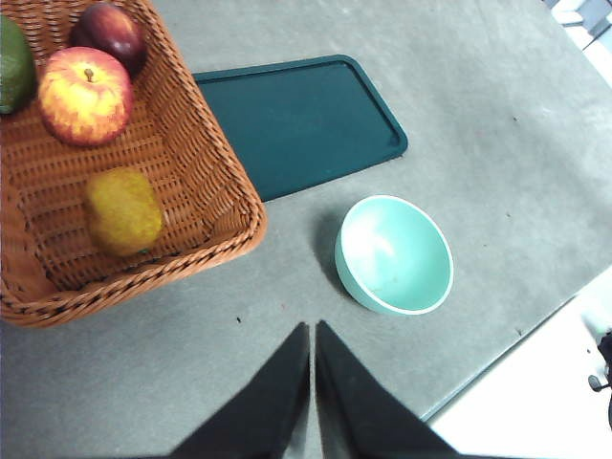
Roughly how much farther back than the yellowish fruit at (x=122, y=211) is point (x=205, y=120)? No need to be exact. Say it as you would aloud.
Six centimetres.

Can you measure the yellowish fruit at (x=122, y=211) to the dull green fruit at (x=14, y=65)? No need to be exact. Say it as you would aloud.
Fifteen centimetres.

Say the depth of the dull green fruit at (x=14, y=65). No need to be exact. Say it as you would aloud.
Thirty-four centimetres.

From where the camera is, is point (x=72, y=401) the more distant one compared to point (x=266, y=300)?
No.

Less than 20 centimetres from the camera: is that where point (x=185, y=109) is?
No.

